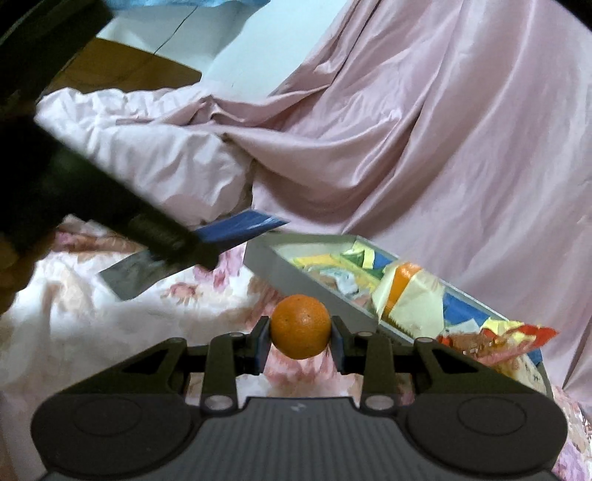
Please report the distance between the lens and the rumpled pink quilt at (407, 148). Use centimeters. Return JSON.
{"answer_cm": 43.4}
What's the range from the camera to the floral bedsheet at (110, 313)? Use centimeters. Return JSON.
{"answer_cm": 22.0}
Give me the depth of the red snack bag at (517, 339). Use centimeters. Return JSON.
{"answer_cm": 15.0}
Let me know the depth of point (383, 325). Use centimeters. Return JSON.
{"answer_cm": 19.3}
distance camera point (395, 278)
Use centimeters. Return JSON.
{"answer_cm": 19.5}
